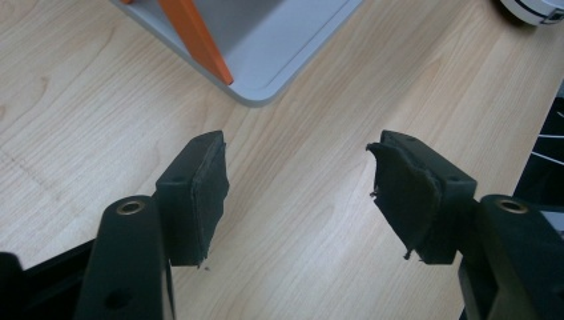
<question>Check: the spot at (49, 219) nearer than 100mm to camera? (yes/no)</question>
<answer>no</answer>
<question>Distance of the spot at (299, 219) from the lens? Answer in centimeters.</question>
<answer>approx. 21.7cm</answer>
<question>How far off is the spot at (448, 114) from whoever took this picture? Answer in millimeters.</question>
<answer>approx. 270mm</answer>
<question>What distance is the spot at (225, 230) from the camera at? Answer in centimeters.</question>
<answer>approx. 20.5cm</answer>
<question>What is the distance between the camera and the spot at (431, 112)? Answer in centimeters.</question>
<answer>approx. 26.7cm</answer>
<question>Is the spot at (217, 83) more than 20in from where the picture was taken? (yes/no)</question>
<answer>no</answer>
